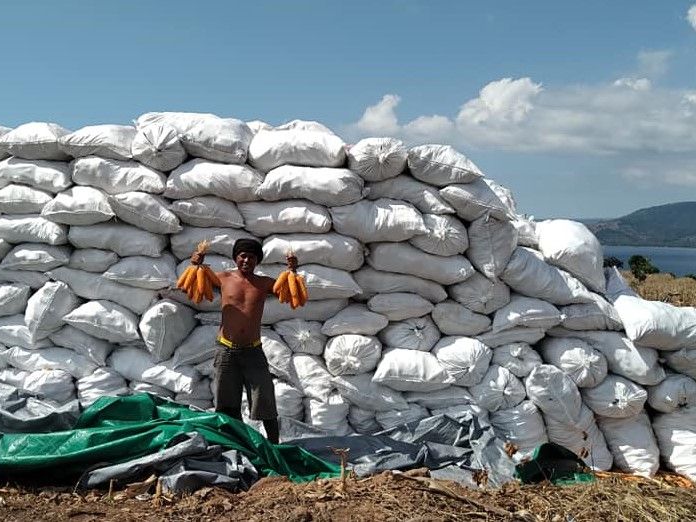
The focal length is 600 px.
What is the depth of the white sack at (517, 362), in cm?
438.3
